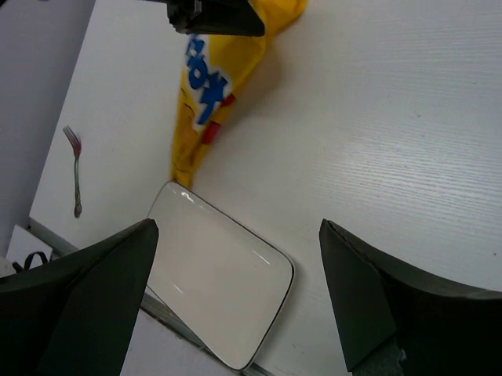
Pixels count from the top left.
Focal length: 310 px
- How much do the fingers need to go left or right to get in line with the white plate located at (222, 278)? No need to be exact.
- 3 centimeters left.
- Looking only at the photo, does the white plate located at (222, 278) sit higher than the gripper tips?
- No.
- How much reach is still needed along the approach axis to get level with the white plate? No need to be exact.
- ~9 centimeters.
